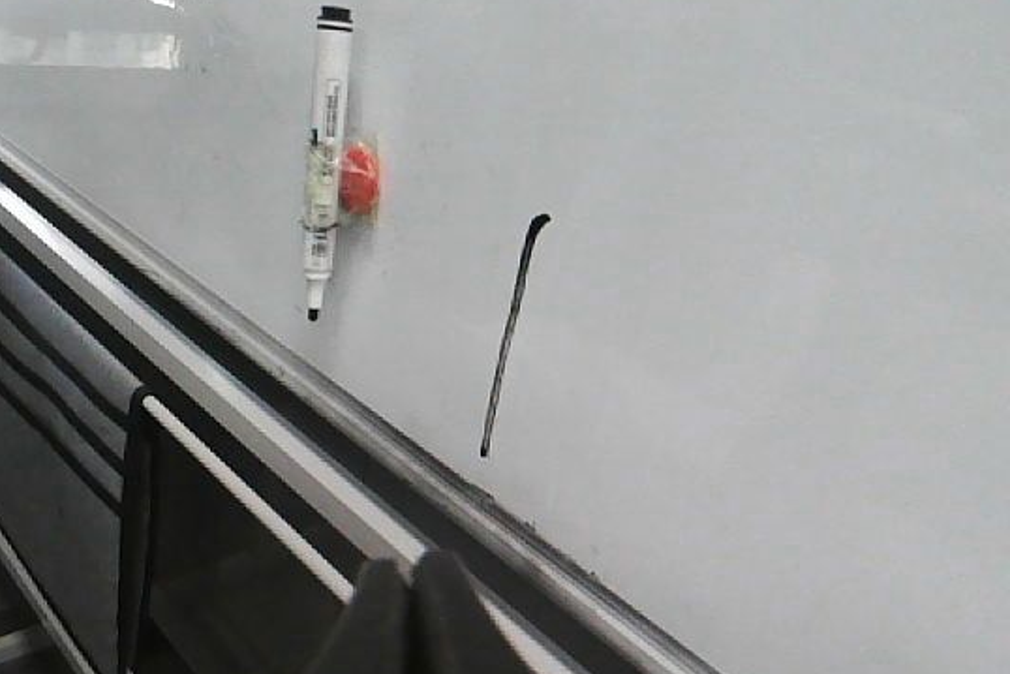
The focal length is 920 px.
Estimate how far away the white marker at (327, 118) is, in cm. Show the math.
Real span ≈ 13.7 cm
Opposite edges: (312, 320), (336, 7)
Span in pixels = sqrt((336 - 312)^2 + (320 - 7)^2) = 314 px
Distance from the camera = focal length * real span / span in pixels = 920 * 13.7 / 314 = 40.1 cm
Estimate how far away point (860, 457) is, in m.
0.269
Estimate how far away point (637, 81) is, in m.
0.304
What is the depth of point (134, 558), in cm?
70.8
